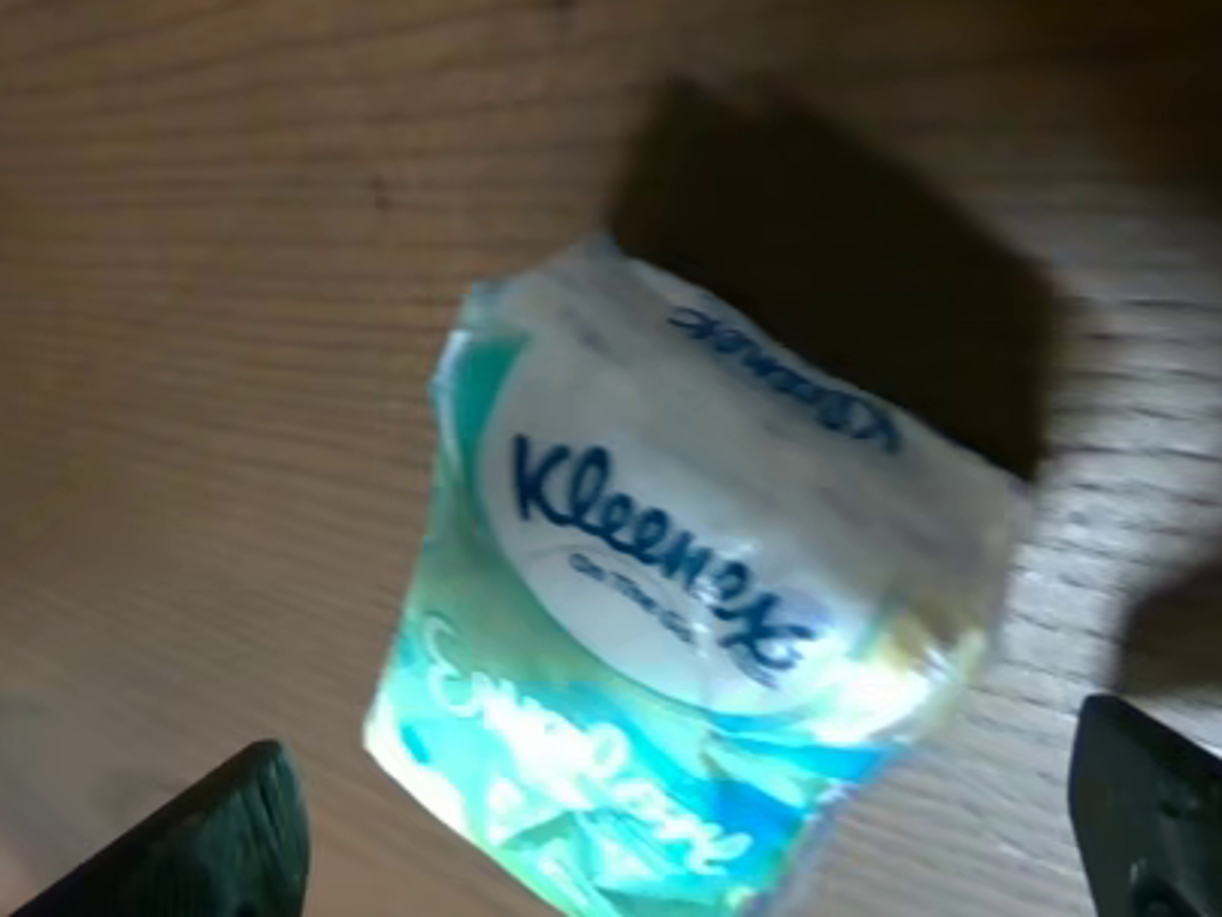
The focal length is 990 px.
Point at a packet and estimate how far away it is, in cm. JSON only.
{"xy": [703, 606], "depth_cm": 8.3}
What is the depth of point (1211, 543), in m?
0.09
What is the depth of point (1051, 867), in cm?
11.5
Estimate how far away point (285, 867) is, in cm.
9.2
